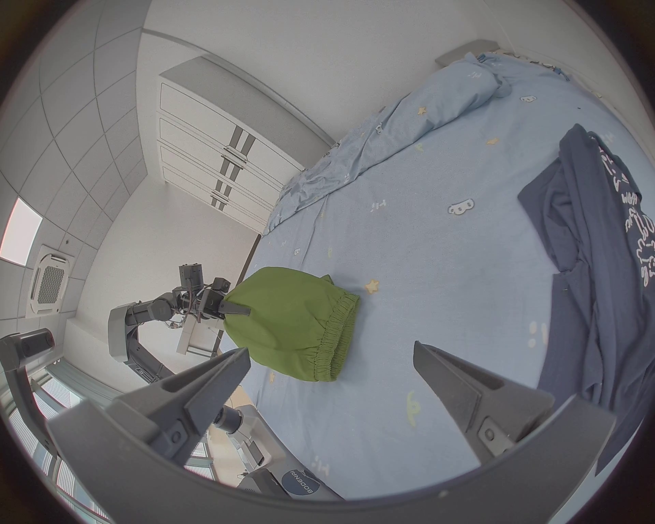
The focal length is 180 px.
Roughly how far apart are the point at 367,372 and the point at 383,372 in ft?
0.106

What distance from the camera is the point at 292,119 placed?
133.1cm

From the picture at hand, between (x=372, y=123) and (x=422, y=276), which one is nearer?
(x=422, y=276)

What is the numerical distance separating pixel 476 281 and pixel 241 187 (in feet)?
6.808

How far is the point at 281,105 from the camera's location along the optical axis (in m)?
1.260

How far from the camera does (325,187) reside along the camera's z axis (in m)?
0.785

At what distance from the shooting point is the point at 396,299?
0.309 m

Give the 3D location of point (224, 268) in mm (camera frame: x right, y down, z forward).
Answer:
(-1808, 100, 2871)

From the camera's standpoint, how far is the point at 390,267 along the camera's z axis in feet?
1.152

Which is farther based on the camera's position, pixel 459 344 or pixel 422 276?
pixel 422 276

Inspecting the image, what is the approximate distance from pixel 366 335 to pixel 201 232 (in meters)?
3.289

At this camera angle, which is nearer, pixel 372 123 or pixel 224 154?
pixel 372 123

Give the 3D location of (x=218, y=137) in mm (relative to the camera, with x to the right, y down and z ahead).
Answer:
(-913, -1062, 1161)

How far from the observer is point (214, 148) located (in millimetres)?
1270

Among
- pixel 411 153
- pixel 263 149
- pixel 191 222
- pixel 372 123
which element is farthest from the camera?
pixel 191 222

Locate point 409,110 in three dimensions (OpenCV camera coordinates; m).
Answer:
(0.282, -0.517, 0.449)

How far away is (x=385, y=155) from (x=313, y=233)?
398 mm

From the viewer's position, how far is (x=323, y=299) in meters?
0.343

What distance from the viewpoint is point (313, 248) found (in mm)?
648

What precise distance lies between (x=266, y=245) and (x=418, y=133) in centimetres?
109.1

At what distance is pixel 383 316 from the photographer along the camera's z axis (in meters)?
0.312

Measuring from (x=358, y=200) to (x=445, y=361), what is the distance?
0.561 m

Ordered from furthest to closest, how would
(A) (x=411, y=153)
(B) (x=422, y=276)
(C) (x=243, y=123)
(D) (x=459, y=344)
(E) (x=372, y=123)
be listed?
(C) (x=243, y=123) → (E) (x=372, y=123) → (A) (x=411, y=153) → (B) (x=422, y=276) → (D) (x=459, y=344)
